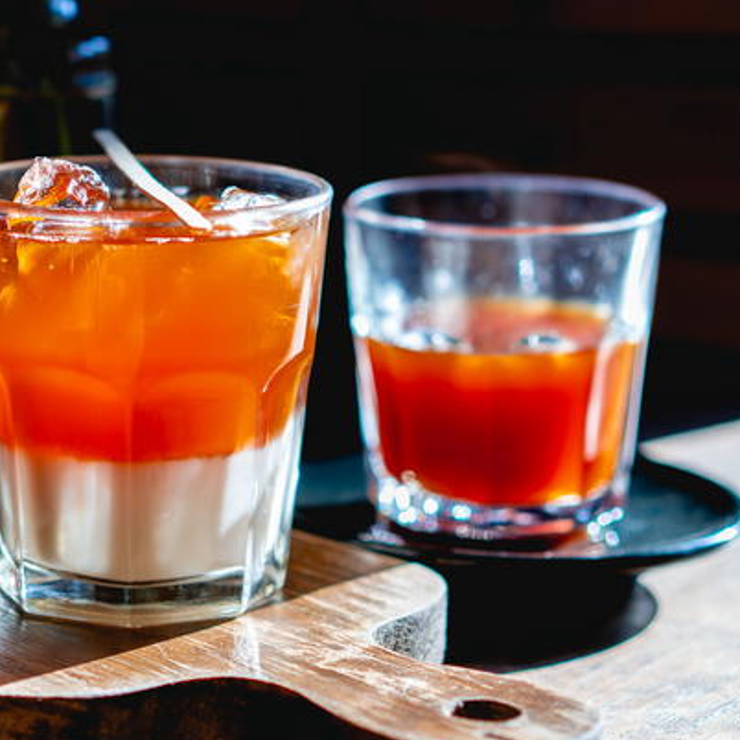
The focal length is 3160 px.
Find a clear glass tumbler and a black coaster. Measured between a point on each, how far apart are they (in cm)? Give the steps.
Clear glass tumbler: at (140, 385), depth ~ 79.2 cm
Black coaster: at (547, 577), depth ~ 86.3 cm
Difference in the image plane ~ 12.5 cm
Depth difference = 86.3 - 79.2 = 7.1 cm
Straight-line distance = sqrt(difference in the image plane**2 + depth difference**2) = sqrt(12.5**2 + 7.1**2) = 14.4 cm
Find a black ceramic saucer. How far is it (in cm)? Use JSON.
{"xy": [630, 540], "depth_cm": 89.8}
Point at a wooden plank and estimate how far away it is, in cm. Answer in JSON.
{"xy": [216, 691], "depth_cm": 76.1}
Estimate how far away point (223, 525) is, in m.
0.81
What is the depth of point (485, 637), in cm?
86.8
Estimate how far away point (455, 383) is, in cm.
90.5
